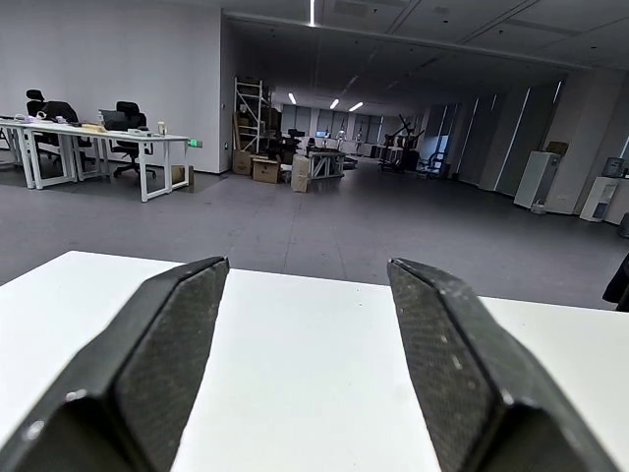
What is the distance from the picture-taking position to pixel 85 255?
531 millimetres

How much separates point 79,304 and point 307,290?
32.4 cm

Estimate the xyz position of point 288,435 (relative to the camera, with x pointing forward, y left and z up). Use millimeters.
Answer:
(267, 23, -164)

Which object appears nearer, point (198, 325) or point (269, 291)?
point (198, 325)

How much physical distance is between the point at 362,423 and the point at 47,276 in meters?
0.501

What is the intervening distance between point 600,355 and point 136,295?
1.991 ft

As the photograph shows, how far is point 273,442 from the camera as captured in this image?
0.260 m

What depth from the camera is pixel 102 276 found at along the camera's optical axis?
0.474m

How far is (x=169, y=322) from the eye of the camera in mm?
65

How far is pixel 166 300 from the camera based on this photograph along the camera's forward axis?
6.6cm

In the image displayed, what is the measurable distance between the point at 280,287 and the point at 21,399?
328 mm

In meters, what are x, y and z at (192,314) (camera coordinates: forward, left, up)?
(0.076, 0.031, -0.016)

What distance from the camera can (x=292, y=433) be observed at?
0.270 m

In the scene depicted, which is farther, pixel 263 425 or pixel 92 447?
pixel 263 425

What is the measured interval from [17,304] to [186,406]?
0.475m

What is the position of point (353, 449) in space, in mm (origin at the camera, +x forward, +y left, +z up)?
(263, -34, -174)

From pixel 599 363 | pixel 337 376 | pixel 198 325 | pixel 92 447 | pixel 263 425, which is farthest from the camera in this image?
pixel 599 363

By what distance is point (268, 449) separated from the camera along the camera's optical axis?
25.3 cm

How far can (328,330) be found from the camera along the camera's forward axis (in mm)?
416

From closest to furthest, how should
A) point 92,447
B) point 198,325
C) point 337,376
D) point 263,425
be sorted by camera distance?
1. point 92,447
2. point 198,325
3. point 263,425
4. point 337,376

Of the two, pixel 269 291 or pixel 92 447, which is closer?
pixel 92 447

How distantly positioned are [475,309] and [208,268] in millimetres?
70

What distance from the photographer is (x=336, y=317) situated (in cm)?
45.0
